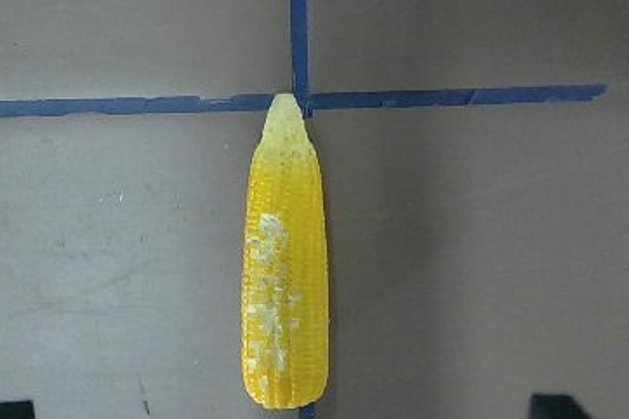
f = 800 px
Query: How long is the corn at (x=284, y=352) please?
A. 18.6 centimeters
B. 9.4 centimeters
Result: A. 18.6 centimeters
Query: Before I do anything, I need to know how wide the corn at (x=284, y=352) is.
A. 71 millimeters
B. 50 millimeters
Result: B. 50 millimeters
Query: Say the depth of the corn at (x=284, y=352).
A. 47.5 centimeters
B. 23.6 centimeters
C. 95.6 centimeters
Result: A. 47.5 centimeters
